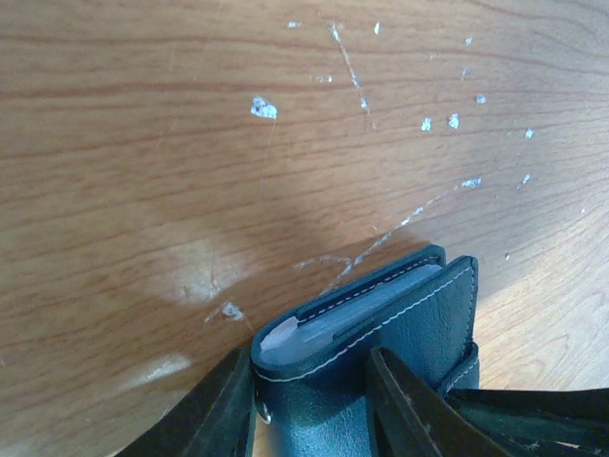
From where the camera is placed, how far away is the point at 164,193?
2.93 inches

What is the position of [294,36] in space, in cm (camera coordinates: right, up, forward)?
(-0.2, 4.0, 8.0)

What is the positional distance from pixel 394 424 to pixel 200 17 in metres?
0.08

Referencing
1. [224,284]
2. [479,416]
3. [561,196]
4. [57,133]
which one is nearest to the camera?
[57,133]

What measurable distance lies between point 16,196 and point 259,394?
0.06 meters

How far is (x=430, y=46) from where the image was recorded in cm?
10.2

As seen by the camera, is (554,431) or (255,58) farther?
(554,431)

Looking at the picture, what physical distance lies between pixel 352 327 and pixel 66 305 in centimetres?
5.9

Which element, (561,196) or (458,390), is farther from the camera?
(561,196)

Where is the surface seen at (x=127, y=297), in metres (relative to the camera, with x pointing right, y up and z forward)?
(-0.035, -0.014, 0.076)

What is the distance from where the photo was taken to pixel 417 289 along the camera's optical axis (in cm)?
10.1

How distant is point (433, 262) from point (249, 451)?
77 mm

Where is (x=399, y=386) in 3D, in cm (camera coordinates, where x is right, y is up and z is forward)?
(1.8, -2.9, 7.1)

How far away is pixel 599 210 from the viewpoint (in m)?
0.20

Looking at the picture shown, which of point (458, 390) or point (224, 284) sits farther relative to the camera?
point (458, 390)

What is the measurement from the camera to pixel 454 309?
0.11 metres

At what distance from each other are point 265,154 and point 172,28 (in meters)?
0.03

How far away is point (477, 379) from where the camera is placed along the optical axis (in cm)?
13.1

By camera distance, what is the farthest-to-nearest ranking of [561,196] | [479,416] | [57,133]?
[561,196] → [479,416] → [57,133]

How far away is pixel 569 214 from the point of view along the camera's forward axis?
179 mm

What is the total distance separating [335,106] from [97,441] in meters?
0.09

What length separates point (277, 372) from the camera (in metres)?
0.08

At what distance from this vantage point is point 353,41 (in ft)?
0.29
